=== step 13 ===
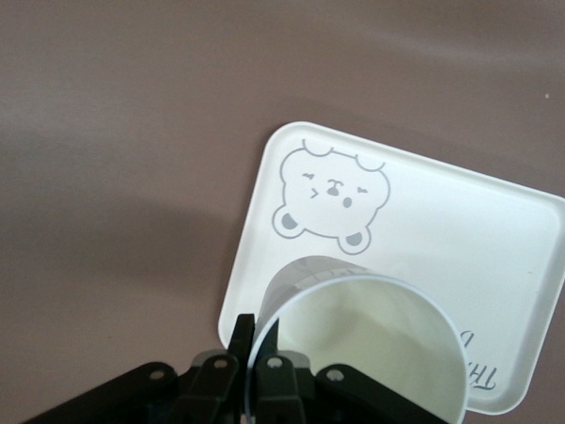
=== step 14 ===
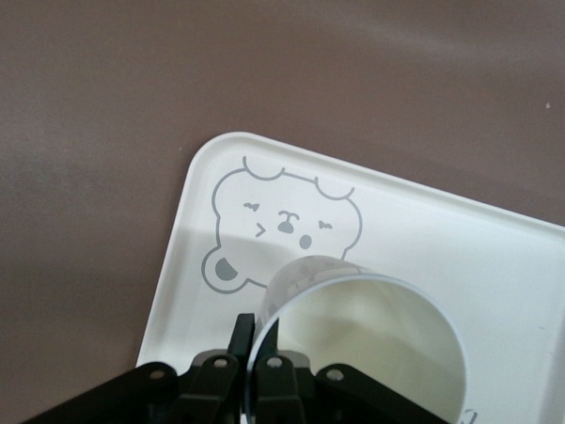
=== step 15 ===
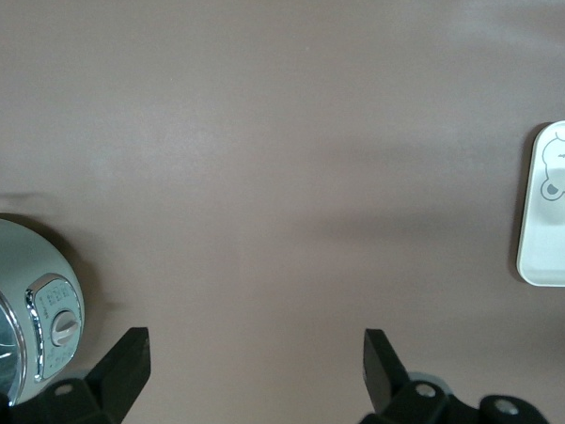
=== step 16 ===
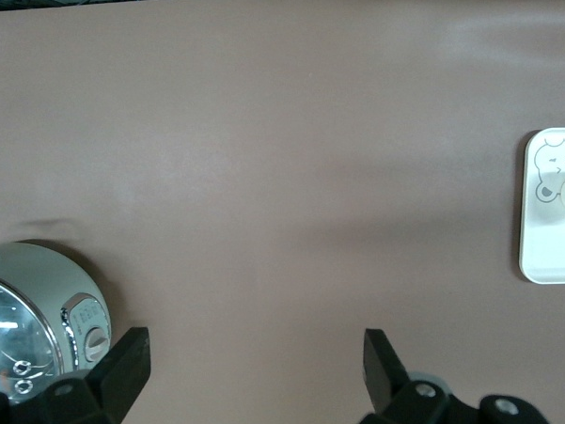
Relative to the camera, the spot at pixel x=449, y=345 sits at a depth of 54.4 centimeters.
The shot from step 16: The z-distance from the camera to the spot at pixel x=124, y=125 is 50.7 centimeters.
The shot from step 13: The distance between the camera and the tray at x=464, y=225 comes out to 34.4 centimeters.
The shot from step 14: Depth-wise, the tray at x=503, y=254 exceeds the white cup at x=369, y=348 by 8.2 centimeters.
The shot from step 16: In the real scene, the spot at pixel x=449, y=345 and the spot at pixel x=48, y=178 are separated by 63.6 centimeters, point to point.
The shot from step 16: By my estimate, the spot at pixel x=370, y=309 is 53.8 centimeters from the camera.
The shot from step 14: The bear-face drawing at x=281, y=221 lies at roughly 24.3 centimeters from the camera.
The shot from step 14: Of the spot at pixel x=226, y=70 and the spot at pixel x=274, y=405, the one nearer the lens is the spot at pixel x=274, y=405.
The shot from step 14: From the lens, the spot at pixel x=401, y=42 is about 25.8 centimeters away.
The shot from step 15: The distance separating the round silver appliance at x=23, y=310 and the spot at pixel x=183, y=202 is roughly 21.4 centimeters.
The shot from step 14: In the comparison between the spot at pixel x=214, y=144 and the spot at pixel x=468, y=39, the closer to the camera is the spot at pixel x=214, y=144.
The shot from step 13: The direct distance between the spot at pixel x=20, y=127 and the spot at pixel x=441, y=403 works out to 36.3 centimeters.
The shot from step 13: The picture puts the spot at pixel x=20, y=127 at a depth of 30.8 centimeters.
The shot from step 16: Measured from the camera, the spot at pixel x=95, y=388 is 11.3 centimeters away.
